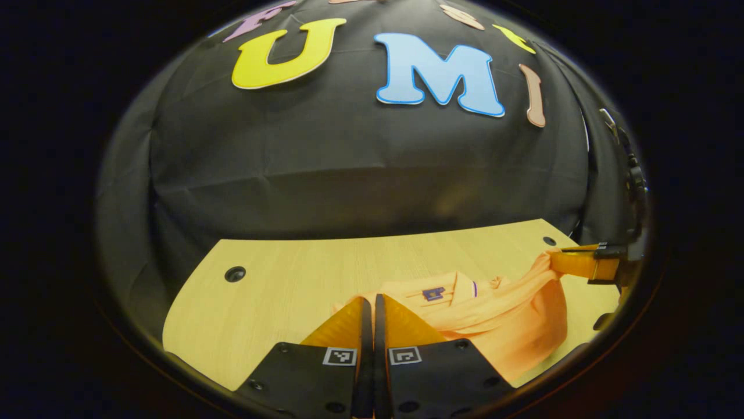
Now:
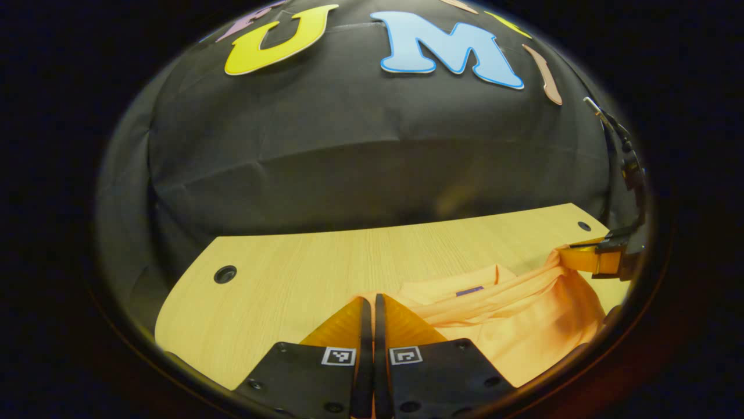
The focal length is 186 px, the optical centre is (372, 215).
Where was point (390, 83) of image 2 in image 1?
[383, 113]
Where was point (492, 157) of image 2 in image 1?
[466, 180]
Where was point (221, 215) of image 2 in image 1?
[225, 219]
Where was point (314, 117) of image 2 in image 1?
[316, 141]
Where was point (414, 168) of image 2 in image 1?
[397, 189]
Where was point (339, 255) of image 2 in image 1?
[334, 259]
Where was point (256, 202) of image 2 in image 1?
[260, 210]
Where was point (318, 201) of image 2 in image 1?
[316, 212]
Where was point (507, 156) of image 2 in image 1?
[480, 179]
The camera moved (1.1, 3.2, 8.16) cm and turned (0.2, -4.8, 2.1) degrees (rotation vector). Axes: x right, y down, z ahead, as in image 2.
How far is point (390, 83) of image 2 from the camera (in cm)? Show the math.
Same point in image 1: (383, 113)
Lens distortion: too large to triangulate
Depth by eye ≈ 27.1 cm
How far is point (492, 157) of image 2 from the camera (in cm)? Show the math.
Same point in image 1: (466, 180)
Lens distortion: too large to triangulate
Depth by eye ≈ 32.6 cm
